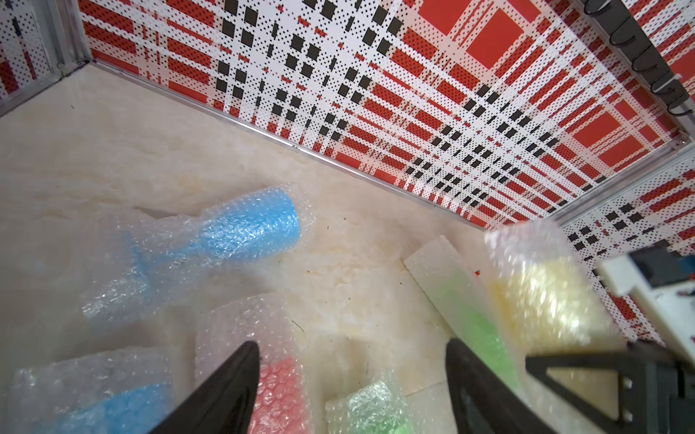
What's the additional depth of point [489, 52] compared with point [118, 232]? No need to be exact.
It's 231 millimetres farther away.
What's the additional depth of point [314, 86] compared with point [120, 170]? No need to be exact.
It's 169 millimetres farther away.
From point [489, 52], how far is point [320, 22]? No need to be exact.
Estimated: 313 millimetres.
How far away from the viewer does point [320, 22] sit? No need to be exact.
Roughly 413 millimetres.
I'm wondering how far point [314, 86] is from point [120, 170]. No need to be exact.
Roughly 346 millimetres in a straight line.
what depth is point [321, 24] at
No need to be exact.
Maybe 415 millimetres.
What distance separates point [434, 373] from the camera? No need to be exact.
That's 387 millimetres.
